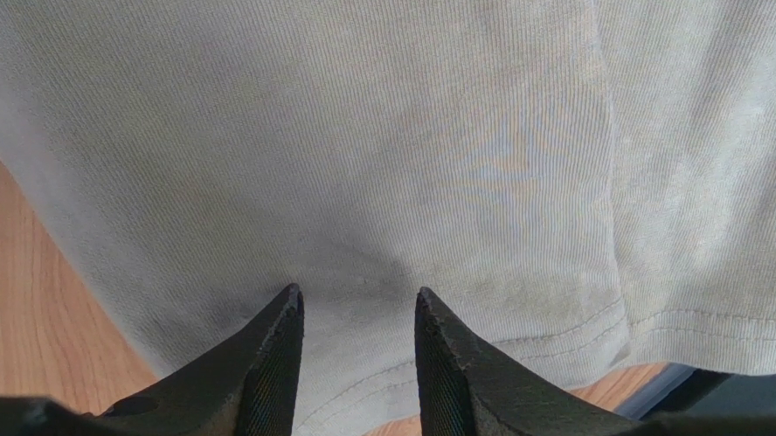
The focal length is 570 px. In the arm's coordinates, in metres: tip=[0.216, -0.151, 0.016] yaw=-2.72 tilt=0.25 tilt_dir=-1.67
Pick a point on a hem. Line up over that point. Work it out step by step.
Hem: pixel (700, 326)
Spot straight below the gripper: (355, 281)
Gap right in the picture ≈ 0.115 m
Gap up in the picture ≈ -0.033 m
Picture right, in the arm's axes = (cos(yaw), sin(yaw)) = (cos(-2.72), sin(-2.72)) = (-0.912, -0.409)
Picture up, in the arm's axes = (-sin(yaw), cos(yaw)) = (0.409, -0.912)
Move = gap right · picture right + gap up · picture up = 0.115 · (-0.912, -0.409) + (-0.033) · (0.409, -0.912) = (-0.118, -0.017) m
New position = tip + move = (0.216, -0.151) + (-0.118, -0.017) = (0.098, -0.168) m
Distance to move = √((-0.118)² + (-0.017)²) = 0.119 m
Lined up before moving (within 0.02 m)? 0.119 ≥ 0.02, so no
